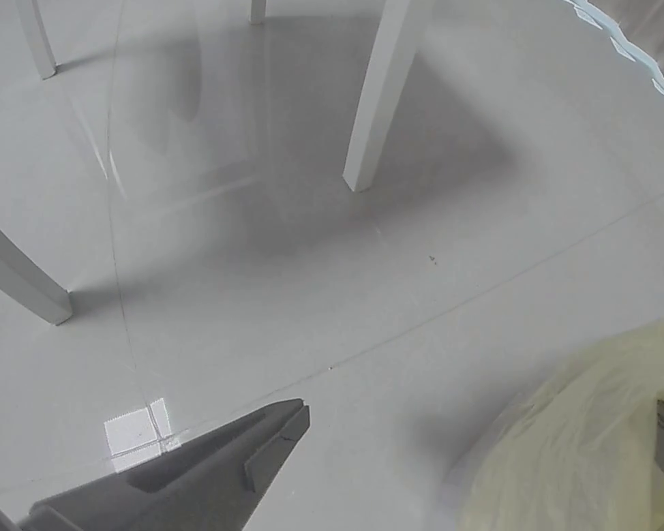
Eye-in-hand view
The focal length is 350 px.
Comparing point 364,473 and point 358,164, the smaller distance from the camera belongs to point 364,473.
Weighing point 446,142 against point 456,60 for camera distance, the nearer is point 446,142.
Of the two, point 369,385 and point 428,146, the one nearest the camera is point 369,385.
Looking through the camera, point 305,65 is about 49.5 centimetres away.
